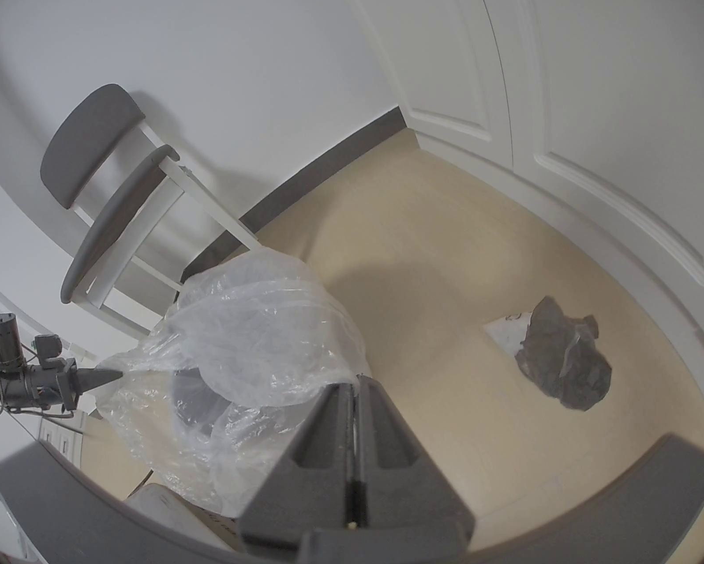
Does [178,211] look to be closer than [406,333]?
No

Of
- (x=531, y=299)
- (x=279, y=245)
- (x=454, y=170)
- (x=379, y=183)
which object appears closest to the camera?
(x=531, y=299)

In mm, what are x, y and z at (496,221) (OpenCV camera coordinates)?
(294, -118, 404)

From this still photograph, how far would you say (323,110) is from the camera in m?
0.66

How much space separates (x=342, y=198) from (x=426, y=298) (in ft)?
1.52

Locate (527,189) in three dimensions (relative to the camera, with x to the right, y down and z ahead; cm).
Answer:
(32.6, -16.4, 33.4)

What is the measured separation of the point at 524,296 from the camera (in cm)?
31.6

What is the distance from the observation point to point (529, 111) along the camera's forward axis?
0.21 m

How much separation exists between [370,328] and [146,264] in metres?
0.77

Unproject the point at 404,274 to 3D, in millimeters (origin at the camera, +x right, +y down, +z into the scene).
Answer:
(106, -15, 454)

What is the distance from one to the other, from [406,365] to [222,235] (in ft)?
2.79

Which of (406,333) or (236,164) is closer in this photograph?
(406,333)

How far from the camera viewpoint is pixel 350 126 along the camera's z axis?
729 millimetres

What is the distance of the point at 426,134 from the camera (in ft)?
1.74

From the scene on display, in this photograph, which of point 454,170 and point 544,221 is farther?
point 454,170

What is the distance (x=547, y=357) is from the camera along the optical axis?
164 mm

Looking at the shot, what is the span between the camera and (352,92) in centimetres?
64.1

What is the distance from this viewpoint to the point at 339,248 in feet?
1.93

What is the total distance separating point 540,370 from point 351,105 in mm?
891

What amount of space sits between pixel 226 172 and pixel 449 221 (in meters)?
0.75

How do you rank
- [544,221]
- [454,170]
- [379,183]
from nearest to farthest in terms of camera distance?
[544,221]
[454,170]
[379,183]

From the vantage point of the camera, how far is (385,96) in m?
0.68
